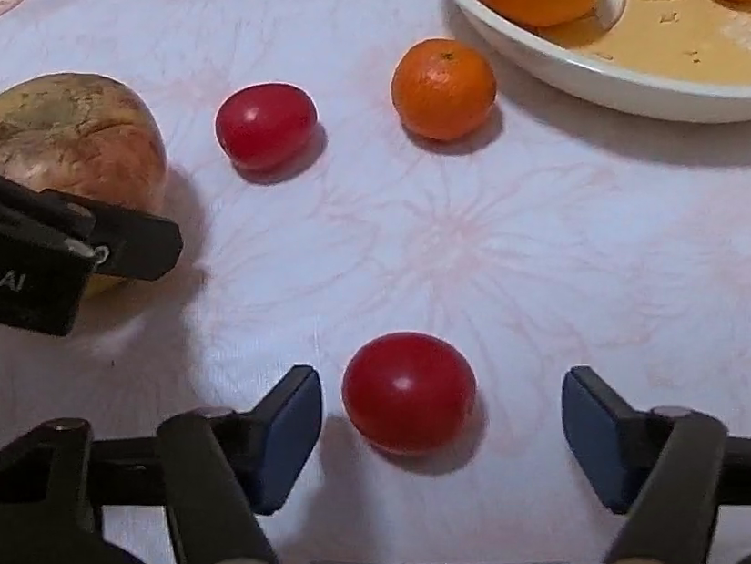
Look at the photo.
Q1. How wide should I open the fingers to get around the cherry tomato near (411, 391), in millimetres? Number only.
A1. 34

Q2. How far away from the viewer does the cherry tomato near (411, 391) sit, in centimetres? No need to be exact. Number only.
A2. 16

